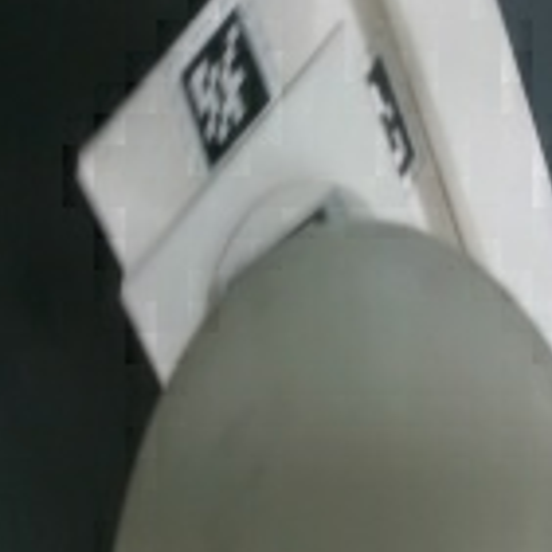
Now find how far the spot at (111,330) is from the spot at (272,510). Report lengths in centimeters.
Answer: Roughly 14.0 centimeters in a straight line.
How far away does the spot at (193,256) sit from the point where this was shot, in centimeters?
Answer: The depth is 12.9 centimeters.
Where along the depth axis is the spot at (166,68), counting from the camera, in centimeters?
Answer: Around 17.6 centimeters.
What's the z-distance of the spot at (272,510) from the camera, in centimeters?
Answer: 6.7 centimeters.
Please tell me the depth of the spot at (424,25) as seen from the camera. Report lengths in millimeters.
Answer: It's roughly 157 millimeters from the lens.
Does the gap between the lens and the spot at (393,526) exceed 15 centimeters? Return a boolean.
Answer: false
